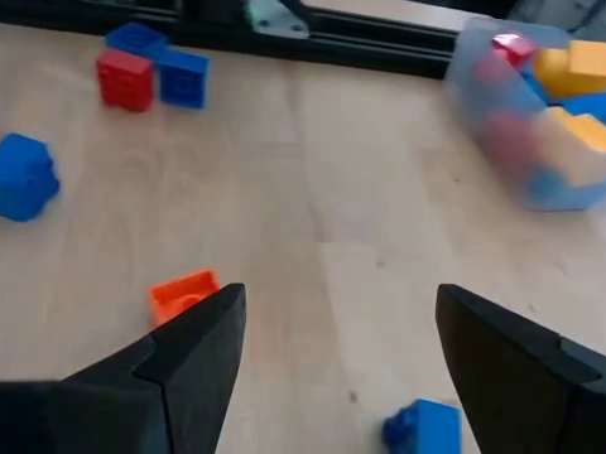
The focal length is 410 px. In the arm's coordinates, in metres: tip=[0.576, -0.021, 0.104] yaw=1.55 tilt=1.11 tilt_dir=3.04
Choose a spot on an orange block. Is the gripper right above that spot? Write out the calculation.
Orange block: at (176, 295)
Going straight down, the gripper lands at: (288, 421)
Gap right in the picture ≈ -0.058 m
Gap up in the picture ≈ 0.046 m
Picture right, in the arm's axes = (cos(yaw), sin(yaw)) = (cos(1.55), sin(1.55)) = (0.021, 1.000)
Picture up, in the arm's axes = (-sin(yaw), cos(yaw)) = (-1.000, 0.021)
Move = gap right · picture right + gap up · picture up = -0.058 · (0.021, 1.000) + 0.046 · (-1.000, 0.021) = (-0.047, -0.057) m
Goal = tip + move = (0.576, -0.021) + (-0.047, -0.057) = (0.529, -0.078) m
Distance to move = √((-0.047)² + (-0.057)²) = 0.074 m
Lined up (within 0.02 m)? 0.074 ≥ 0.02, so no
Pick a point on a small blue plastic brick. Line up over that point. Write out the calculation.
Small blue plastic brick: at (13, 174)
Going straight down, the gripper lands at: (288, 421)
Gap right in the picture ≈ -0.144 m
Gap up in the picture ≈ 0.092 m
Picture right, in the arm's axes = (cos(yaw), sin(yaw)) = (cos(1.55), sin(1.55)) = (0.021, 1.000)
Picture up, in the arm's axes = (-sin(yaw), cos(yaw)) = (-1.000, 0.021)
Move = gap right · picture right + gap up · picture up = -0.144 · (0.021, 1.000) + 0.092 · (-1.000, 0.021) = (-0.095, -0.142) m
Goal = tip + move = (0.576, -0.021) + (-0.095, -0.142) = (0.481, -0.163) m
Distance to move = √((-0.095)² + (-0.142)²) = 0.171 m
Lined up to begin with (within 0.02 m)? 0.171 ≥ 0.02, so no
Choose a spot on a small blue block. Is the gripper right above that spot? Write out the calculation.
Small blue block: at (183, 67)
Going straight down, the gripper lands at: (288, 421)
Gap right in the picture ≈ -0.085 m
Gap up in the picture ≈ 0.213 m
Picture right, in the arm's axes = (cos(yaw), sin(yaw)) = (cos(1.55), sin(1.55)) = (0.021, 1.000)
Picture up, in the arm's axes = (-sin(yaw), cos(yaw)) = (-1.000, 0.021)
Move = gap right · picture right + gap up · picture up = -0.085 · (0.021, 1.000) + 0.213 · (-1.000, 0.021) = (-0.215, -0.081) m
Goal = tip + move = (0.576, -0.021) + (-0.215, -0.081) = (0.361, -0.102) m
Distance to move = √((-0.215)² + (-0.081)²) = 0.230 m
Lined up (within 0.02 m)? 0.230 ≥ 0.02, so no
